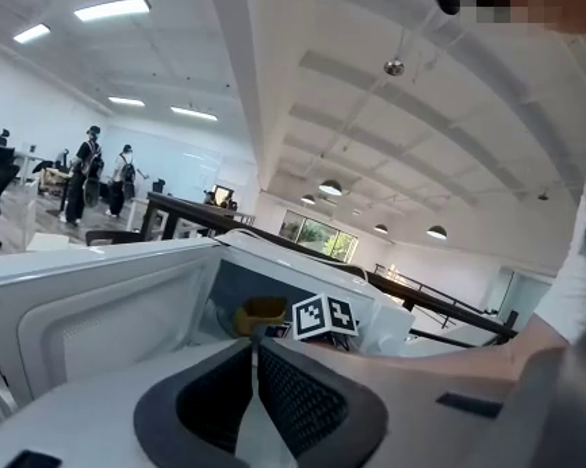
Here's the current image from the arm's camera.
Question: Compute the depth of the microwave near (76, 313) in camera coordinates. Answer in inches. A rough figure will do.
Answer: 4in

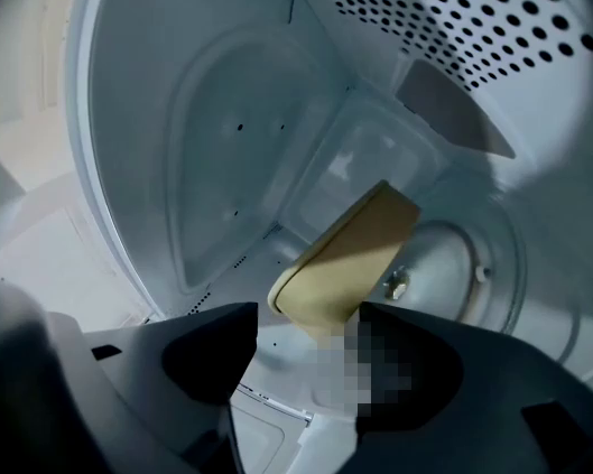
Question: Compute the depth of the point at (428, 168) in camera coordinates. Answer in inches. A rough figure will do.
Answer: 8in

